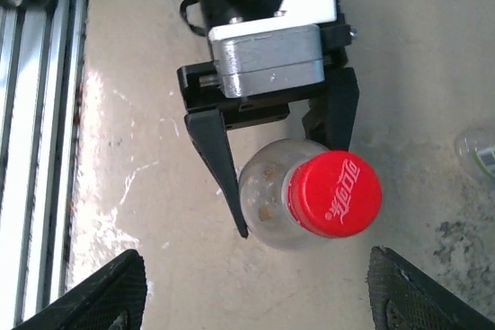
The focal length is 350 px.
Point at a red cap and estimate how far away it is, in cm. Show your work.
Position in the image: (334, 191)
Edge pixels: (287, 194), (381, 194)
Apparent size = 381 - 287 = 94 px
True size ~ 3.2 cm
Distance from the camera = focal length * true size / apparent size = 350 * 3.2 / 94 = 11.9 cm
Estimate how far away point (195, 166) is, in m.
0.36
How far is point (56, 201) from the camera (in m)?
0.35
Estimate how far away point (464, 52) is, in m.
0.42
